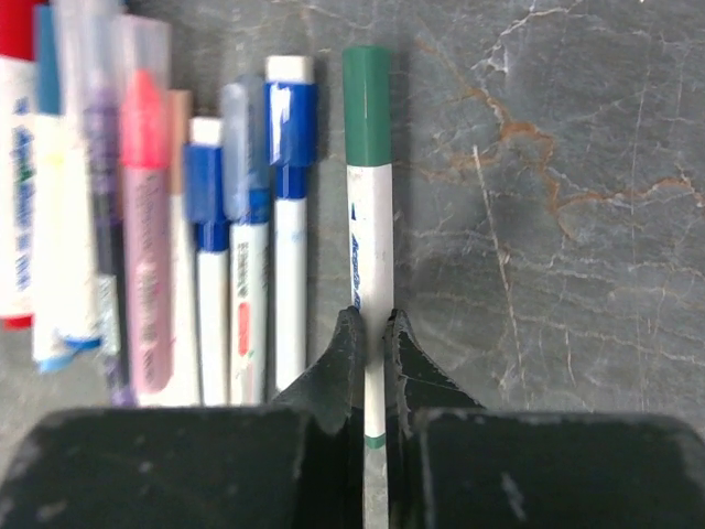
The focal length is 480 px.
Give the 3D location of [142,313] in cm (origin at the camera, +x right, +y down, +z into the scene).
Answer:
(-6.6, 1.5, 15.4)

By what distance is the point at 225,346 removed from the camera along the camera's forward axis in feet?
0.54

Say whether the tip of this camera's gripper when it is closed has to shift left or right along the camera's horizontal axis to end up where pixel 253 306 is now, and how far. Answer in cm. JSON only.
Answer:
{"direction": "left", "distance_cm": 4.0}

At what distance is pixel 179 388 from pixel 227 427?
14.6 cm

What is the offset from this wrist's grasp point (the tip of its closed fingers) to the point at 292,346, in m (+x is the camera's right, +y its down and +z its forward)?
(-0.028, 0.010, 0.010)

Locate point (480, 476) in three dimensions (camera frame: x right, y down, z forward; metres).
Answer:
(0.009, 0.014, 0.031)

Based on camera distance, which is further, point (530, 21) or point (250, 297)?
point (250, 297)

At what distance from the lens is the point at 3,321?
189 millimetres

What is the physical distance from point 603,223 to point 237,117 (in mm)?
112

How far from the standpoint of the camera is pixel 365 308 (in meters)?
0.14

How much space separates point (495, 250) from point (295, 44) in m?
0.09

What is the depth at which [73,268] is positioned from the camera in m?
0.16

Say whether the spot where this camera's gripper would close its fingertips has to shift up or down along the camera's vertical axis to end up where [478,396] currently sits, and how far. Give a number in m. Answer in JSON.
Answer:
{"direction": "down", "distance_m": 0.029}

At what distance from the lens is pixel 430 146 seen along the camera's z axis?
14.1 cm

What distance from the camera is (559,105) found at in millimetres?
131

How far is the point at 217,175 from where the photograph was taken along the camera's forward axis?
5.64 inches

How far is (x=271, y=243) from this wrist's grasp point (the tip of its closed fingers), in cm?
4.2

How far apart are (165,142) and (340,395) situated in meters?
0.09

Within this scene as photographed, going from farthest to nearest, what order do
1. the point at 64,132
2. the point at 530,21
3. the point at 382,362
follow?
the point at 64,132, the point at 530,21, the point at 382,362

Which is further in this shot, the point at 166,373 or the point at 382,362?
the point at 166,373

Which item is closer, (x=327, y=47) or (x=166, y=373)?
(x=327, y=47)

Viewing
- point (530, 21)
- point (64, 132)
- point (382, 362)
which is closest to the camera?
point (382, 362)

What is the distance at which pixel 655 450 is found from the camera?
0.103 feet

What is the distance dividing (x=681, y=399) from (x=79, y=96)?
20.9 centimetres

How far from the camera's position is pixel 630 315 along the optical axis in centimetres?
14.5

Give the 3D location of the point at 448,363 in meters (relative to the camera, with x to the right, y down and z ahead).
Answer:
(0.033, 0.034, 0.162)

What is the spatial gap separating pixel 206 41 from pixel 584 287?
0.451 ft
